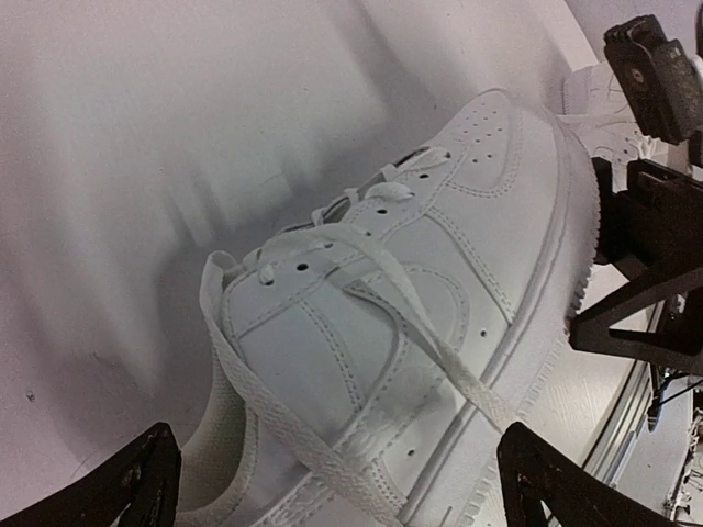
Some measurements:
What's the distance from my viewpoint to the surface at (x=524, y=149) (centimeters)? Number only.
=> 14.2
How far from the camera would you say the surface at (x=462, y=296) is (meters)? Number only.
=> 0.113
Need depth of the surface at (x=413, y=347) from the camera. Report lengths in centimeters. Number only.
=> 10.3
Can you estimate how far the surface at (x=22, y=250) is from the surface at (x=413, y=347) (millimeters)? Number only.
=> 158
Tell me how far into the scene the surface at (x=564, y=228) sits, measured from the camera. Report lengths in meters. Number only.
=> 0.125
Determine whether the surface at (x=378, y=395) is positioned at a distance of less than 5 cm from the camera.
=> no
